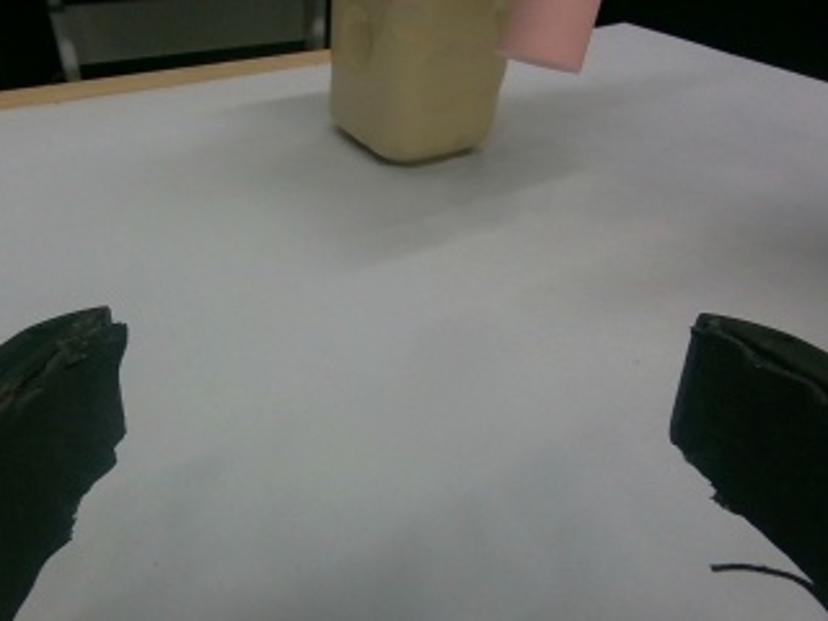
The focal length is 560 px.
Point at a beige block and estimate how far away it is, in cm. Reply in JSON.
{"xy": [417, 78], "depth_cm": 28.9}
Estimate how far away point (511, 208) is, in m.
0.297
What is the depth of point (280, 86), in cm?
41.9
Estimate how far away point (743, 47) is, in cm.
68.4
